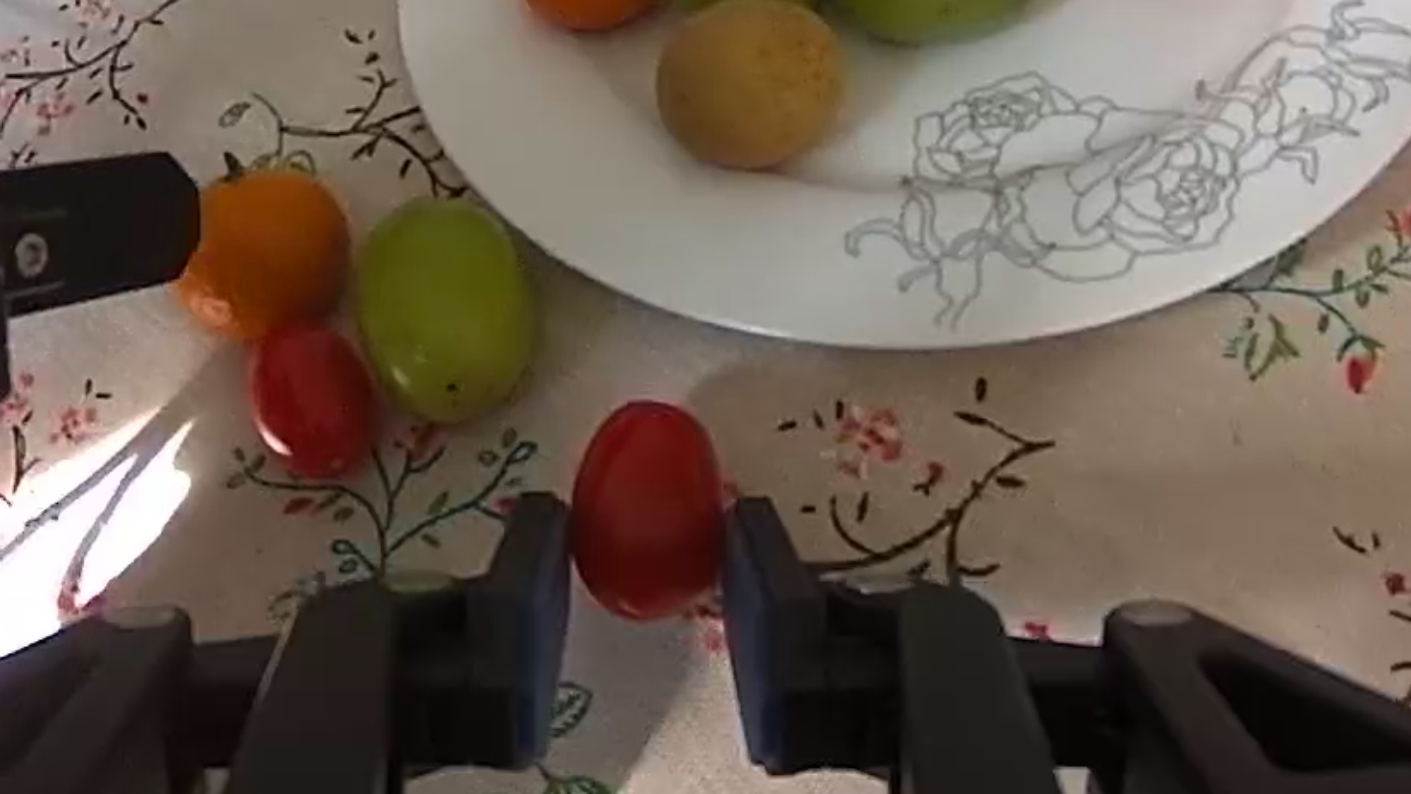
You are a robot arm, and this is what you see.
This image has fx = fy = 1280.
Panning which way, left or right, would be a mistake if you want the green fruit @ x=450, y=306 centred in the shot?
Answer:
right
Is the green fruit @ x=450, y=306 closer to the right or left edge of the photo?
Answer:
left
